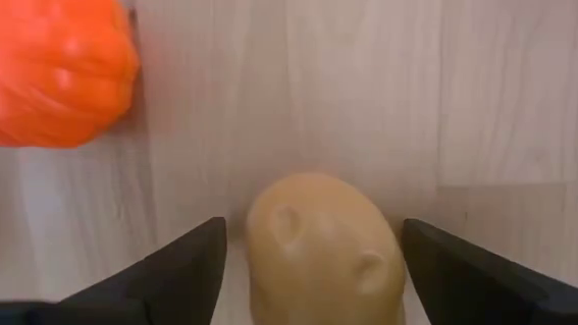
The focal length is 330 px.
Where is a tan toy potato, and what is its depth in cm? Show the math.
Location: (326, 268)
Edges: (250, 269), (404, 269)
Size in the image = 404 - 250 = 154 px
Actual size ≈ 4.4 cm
Depth = focal length * actual size / size in the image = 330 * 4.4 / 154 = 9.4 cm
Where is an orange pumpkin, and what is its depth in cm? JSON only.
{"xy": [50, 57], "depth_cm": 7.8}
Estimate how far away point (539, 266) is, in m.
0.112
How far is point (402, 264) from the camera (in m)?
0.094
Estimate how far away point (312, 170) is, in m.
0.114
